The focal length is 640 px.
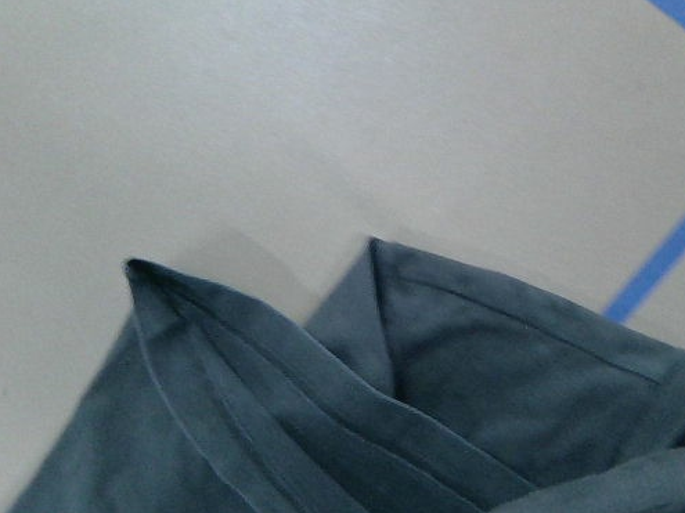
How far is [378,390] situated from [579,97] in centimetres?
15.0

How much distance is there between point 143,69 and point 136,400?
0.152 meters

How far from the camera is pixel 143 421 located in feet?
0.966

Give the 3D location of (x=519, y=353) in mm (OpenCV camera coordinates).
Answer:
(72, 39, 254)

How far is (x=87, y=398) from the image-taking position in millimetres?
299

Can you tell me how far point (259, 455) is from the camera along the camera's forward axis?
0.936 feet

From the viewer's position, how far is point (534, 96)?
27.3 cm

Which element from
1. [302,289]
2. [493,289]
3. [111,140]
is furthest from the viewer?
[111,140]

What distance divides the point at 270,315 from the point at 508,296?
0.327ft

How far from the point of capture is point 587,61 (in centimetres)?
27.0

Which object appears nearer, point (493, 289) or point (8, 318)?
point (493, 289)

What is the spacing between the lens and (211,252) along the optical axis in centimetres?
29.1

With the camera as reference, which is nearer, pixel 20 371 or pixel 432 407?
pixel 432 407

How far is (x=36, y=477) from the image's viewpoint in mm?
301

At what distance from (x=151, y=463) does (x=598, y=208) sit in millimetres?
229

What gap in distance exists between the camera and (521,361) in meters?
0.255

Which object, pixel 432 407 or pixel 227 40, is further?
pixel 227 40

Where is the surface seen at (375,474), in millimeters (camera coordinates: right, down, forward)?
(14, 95, 273)

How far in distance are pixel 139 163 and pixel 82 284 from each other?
6.2 cm

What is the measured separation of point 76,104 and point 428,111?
164 millimetres

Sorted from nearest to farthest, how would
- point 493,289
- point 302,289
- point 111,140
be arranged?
point 493,289, point 302,289, point 111,140

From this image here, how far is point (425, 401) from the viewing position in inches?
10.30

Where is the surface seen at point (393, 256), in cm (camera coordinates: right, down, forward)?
(2.1, 0.0, 26.6)
